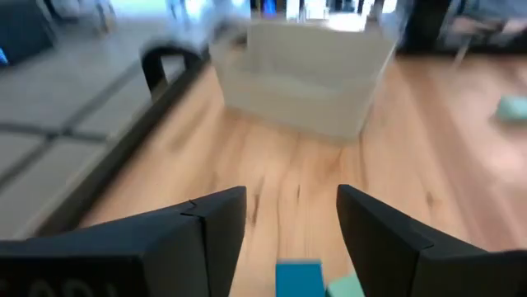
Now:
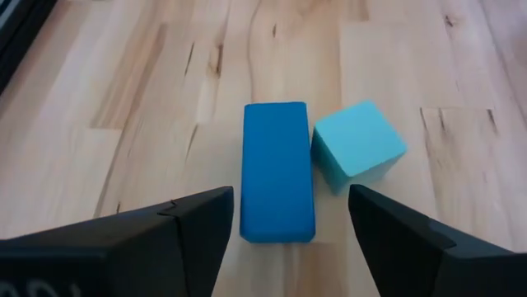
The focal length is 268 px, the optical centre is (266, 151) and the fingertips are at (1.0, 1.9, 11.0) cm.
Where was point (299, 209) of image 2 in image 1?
out of view
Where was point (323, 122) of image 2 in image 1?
[335, 284]
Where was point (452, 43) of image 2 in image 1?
[433, 219]
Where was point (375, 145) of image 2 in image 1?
out of view
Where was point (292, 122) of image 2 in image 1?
[310, 279]
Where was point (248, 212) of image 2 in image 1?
out of view
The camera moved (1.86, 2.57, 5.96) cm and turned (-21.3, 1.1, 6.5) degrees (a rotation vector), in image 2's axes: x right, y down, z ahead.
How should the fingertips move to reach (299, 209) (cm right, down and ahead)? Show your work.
In image 1: out of view, so can't triangulate
Estimated depth ≈ 10.1 cm
Right of the camera = (x − centre x) × depth ÷ focal length = (299 − 266) × 10.1 ÷ 268 = 1.2 cm
Down from the camera = (y − centre y) × depth ÷ focal length = (209 − 151) × 10.1 ÷ 268 = 2.2 cm
Offset = (right, down, depth) − fingertips = (1.2, 2.2, 10.1) − (1.0, 1.9, 11.0) = (0.2, 0.3, -0.9) cm
Between the fingers? yes
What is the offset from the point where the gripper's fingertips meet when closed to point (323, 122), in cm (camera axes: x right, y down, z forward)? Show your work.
In image 1: (335, 284)
Lens distortion: small
Corrected for the turn = (335, 284) rotated by (21.3, -1.1, -6.5) degrees = (331, 168)
Shift in y = 168 − 122 = 46 px
Pixels from centre = 168 − 151 = 17 px
Depth = (focal length × move down − pixels from centre × move ahead) ÷ shift = (268 × 2.57 − 17 × 5.96) ÷ 46 = (688.76 − 101.32) ÷ 46 = 587.44 ÷ 46 = 12.8 cm
Right of the camera = (x − centre x) × depth ÷ focal length = (323 − 266) × 12.8 ÷ 268 = 2.7 cm
Down from the camera = (y − centre y) × depth ÷ focal length = (122 − 151) × 12.8 ÷ 268 = -1.4 cm
Offset = (right, down, depth) − fingertips = (2.7, -1.4, 12.8) − (1.0, 1.9, 11.0) = (1.7, -3.3, 1.8) cm
Between the fingers? no
